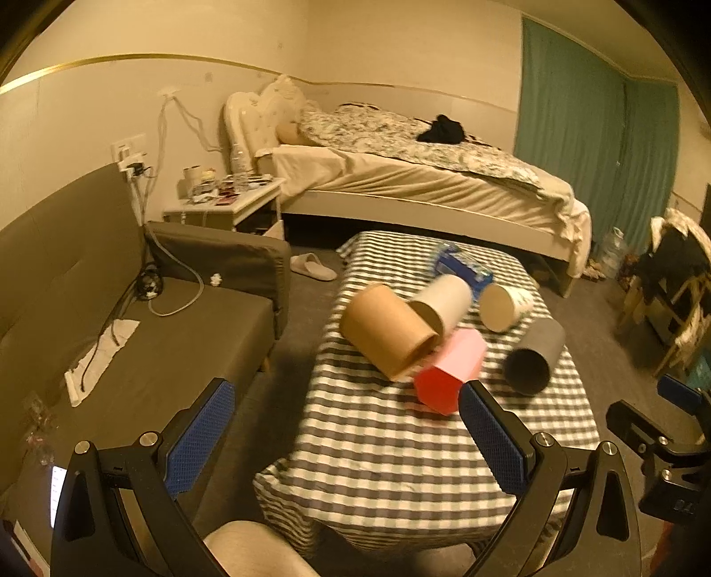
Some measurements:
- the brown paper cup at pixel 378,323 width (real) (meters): 0.073
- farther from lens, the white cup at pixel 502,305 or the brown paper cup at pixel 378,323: white cup
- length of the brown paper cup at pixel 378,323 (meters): 0.104
